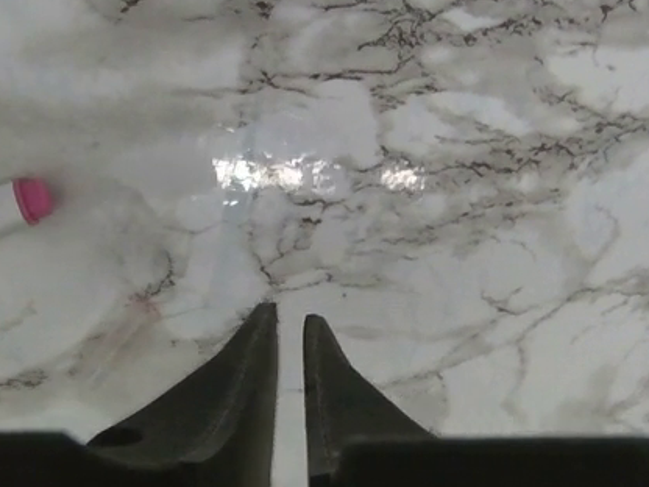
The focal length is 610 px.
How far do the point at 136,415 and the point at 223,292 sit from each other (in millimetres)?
117

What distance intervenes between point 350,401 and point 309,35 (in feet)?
0.394

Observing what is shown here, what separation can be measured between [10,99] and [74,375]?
0.089 m

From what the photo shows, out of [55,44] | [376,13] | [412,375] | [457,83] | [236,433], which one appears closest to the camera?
[236,433]

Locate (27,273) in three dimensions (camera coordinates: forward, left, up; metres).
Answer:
(0.174, 0.086, -0.009)

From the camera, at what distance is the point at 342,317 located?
0.226 m

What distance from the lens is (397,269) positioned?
0.226 metres

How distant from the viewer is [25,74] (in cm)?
15.2

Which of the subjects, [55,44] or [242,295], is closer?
[55,44]

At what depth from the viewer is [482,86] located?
0.675 feet

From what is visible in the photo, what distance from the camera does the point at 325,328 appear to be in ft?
0.427

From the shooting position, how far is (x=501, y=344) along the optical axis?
0.268 metres

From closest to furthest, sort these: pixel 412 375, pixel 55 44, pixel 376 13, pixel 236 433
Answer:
pixel 236 433 < pixel 55 44 < pixel 376 13 < pixel 412 375

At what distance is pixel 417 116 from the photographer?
0.201 meters

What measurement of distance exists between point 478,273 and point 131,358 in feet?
0.440

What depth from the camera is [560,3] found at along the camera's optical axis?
0.203 m

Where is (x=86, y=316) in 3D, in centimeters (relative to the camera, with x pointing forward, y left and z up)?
(18.7, 7.4, -2.2)

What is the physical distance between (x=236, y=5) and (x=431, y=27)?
6.2 centimetres

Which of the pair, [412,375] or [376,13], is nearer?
[376,13]

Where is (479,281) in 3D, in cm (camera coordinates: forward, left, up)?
(24.6, -6.2, -1.5)

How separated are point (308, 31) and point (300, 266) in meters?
0.076

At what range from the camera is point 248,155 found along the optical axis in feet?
0.605

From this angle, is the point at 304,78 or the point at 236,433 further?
the point at 304,78
